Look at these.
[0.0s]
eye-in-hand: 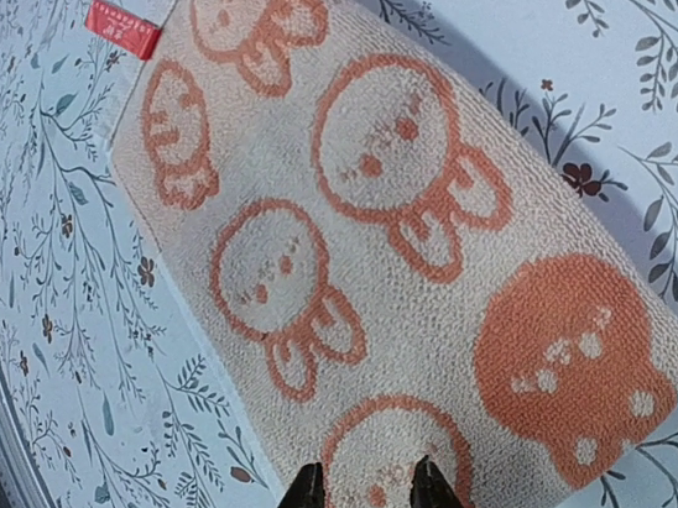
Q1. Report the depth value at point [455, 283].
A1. Looks like 109 mm.

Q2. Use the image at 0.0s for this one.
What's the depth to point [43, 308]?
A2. Roughly 237 mm from the viewpoint.

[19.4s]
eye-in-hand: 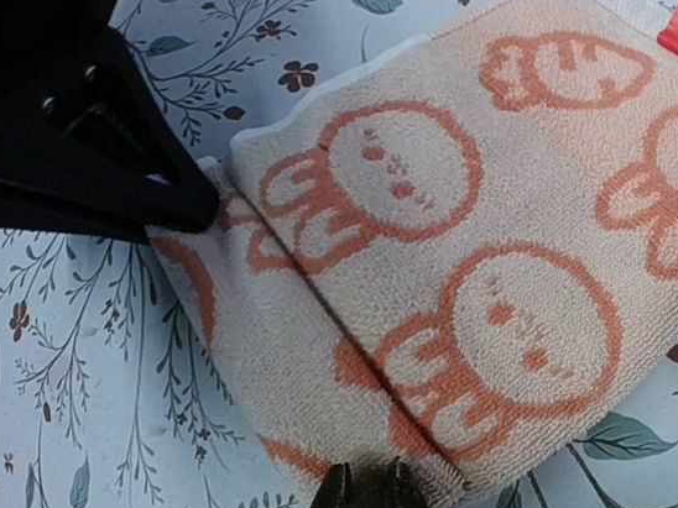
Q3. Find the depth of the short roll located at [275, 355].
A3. Its depth is about 107 mm.

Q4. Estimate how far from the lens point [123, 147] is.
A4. Its depth is about 132 mm.

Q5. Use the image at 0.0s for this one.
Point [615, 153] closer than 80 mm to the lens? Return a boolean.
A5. false

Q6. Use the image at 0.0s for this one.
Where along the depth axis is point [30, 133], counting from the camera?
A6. Its depth is about 260 mm.

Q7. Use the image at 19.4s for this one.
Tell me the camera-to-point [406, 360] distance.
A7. That's 101 mm.

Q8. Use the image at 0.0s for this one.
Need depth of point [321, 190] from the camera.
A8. 128 mm, roughly.

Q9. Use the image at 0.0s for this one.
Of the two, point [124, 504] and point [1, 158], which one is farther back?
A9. I'd go with point [1, 158].

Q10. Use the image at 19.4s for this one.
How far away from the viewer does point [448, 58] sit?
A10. Its depth is about 127 mm.

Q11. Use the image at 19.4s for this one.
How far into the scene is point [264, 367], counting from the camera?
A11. Roughly 107 mm from the viewpoint.

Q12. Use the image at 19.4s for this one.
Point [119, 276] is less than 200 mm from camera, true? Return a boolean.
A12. true

